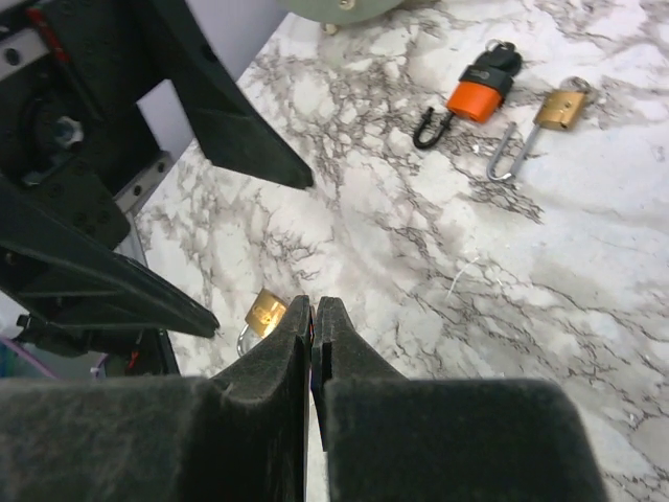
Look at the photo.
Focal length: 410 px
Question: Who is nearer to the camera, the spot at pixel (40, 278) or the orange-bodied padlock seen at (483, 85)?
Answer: The spot at pixel (40, 278)

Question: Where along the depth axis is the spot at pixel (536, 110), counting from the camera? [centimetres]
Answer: 33.3 cm

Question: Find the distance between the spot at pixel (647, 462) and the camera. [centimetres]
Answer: 22.0 cm

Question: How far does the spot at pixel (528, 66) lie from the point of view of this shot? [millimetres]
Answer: 352 mm

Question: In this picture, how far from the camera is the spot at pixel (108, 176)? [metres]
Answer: 0.208 m

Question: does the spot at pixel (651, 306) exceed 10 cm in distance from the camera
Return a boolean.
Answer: True

